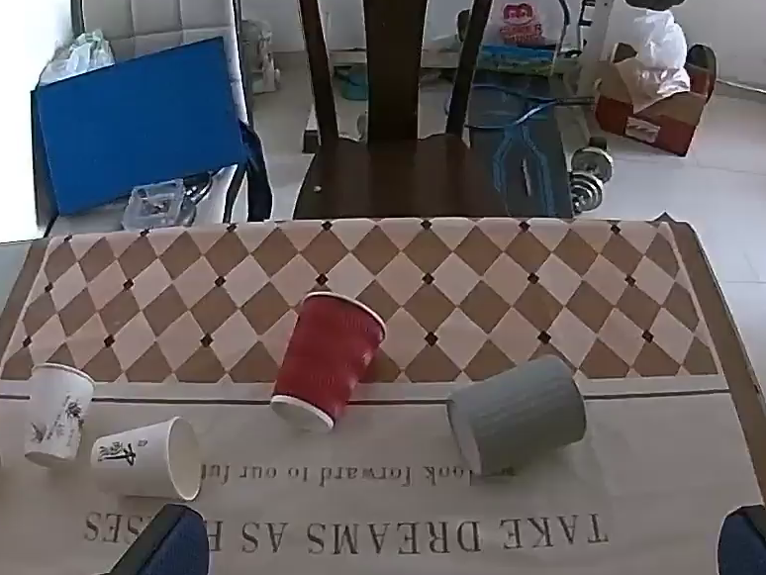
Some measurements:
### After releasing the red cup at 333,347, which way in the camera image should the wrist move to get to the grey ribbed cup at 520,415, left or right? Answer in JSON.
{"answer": "right"}

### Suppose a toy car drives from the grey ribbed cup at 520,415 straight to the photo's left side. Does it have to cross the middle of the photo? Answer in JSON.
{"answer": "yes"}

